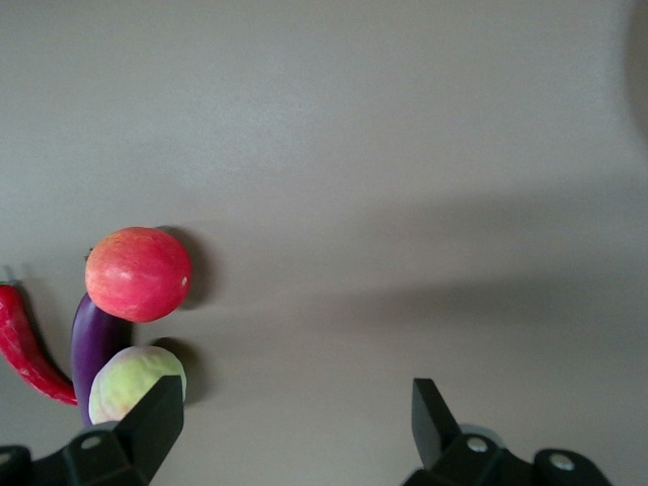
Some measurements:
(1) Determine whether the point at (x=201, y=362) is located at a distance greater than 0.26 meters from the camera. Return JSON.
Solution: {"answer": true}
